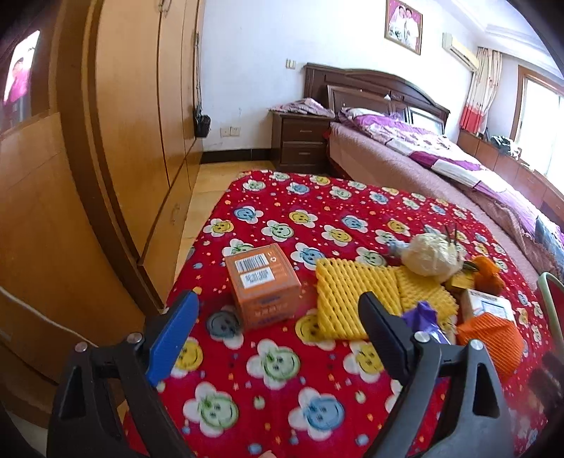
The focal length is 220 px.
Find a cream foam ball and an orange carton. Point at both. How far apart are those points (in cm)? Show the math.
Cream foam ball: at (429, 255), depth ≈ 18.0 cm
Orange carton: at (262, 288), depth ≈ 13.8 cm
Offset across the image ≈ 16.3 cm
Depth offset = 18.0 − 13.8 = 4.2 cm
Distance = √(offset across the image² + depth offset²) = √(16.3² + 4.2²) = 16.8 cm
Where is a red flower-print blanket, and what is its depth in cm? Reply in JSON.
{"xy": [282, 387], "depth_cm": 12.6}
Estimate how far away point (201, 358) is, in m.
0.14
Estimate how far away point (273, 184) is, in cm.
36.8
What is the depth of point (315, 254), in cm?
23.8
